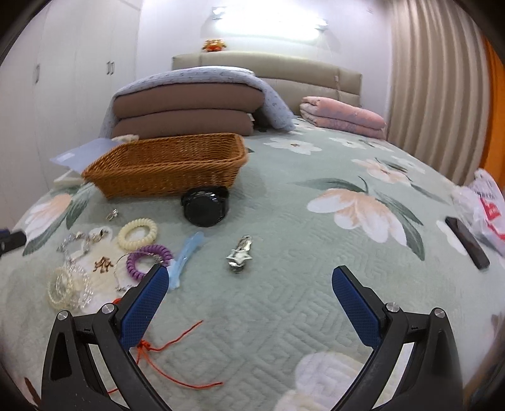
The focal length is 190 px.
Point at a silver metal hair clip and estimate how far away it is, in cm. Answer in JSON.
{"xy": [239, 254], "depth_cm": 19.3}
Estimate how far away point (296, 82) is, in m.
1.48
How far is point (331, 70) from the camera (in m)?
1.39
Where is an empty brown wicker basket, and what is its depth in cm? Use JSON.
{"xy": [167, 167], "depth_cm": 23.7}
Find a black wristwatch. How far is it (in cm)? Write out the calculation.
Pixel: (205, 205)
Edge pixels: (182, 208), (228, 206)
Apparent size = √((228 - 182)² + (208 - 206)²) = 46 px
Physical size ≈ 5.8 cm
Distance = focal length × physical size / apparent size = 190 × 5.8 / 46 = 24.0 cm
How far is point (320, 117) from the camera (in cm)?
116.5
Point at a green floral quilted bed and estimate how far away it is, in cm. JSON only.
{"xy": [284, 300], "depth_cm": 15.7}
